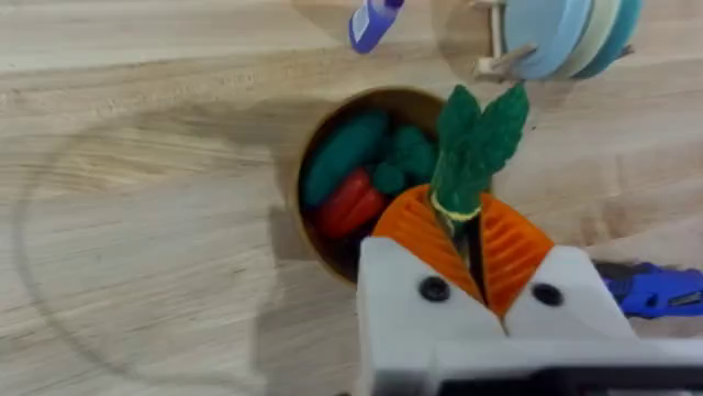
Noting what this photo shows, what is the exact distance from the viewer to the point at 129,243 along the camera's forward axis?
307mm

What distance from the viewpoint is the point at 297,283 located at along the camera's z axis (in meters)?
0.338

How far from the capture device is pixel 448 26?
40.5cm

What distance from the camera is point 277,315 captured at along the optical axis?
0.331 meters

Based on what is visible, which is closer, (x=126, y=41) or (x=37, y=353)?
(x=37, y=353)

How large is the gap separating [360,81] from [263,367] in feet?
0.865

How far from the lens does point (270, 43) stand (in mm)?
353

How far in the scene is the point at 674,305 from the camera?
424mm

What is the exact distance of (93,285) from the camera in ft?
0.978

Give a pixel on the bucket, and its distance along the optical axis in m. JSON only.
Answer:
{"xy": [330, 182], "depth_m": 0.271}

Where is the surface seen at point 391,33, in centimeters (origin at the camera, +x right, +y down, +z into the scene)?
(4.2, -16.3, 38.7)

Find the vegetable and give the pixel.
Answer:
[475, 138]

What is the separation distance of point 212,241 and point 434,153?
0.622 feet

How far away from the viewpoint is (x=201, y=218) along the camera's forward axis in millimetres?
323

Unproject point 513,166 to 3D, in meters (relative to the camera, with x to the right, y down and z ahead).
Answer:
(0.169, -0.036, 0.410)

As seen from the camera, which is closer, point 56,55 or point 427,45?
point 56,55

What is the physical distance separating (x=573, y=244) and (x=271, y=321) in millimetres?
319

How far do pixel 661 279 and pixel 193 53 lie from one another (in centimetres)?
51.0

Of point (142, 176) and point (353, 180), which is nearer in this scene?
point (353, 180)
